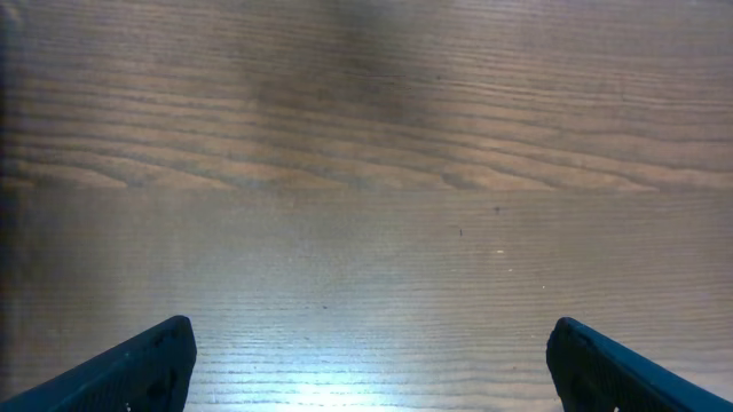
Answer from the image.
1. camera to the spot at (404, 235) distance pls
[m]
0.302 m
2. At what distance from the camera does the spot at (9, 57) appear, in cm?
26.9 cm
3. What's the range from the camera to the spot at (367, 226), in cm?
29.8 cm
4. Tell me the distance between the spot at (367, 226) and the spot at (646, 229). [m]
0.258 m
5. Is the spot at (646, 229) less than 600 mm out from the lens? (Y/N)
Y
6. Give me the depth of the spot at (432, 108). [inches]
12.4 in
